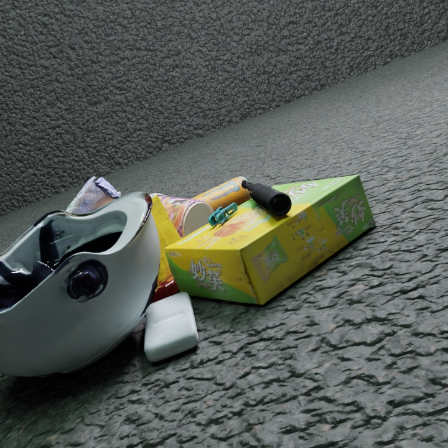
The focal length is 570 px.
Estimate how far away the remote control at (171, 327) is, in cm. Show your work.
Opposite edges: (171, 295), (171, 357)
Real span across the view ≈ 6.7 cm
Apparent span = 357 − 295 = 62 px
Depth = focal length × real span / apparent span = 570 × 6.7 / 62 = 61.6 cm
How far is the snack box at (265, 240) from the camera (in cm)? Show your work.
Opposite edges: (178, 289), (362, 186)
Real span across the view ≈ 25.9 cm
Apparent span = √((362 − 178)² + (289 − 186)²) = 211 px
Depth = focal length × real span / apparent span = 570 × 25.9 / 211 = 70.0 cm
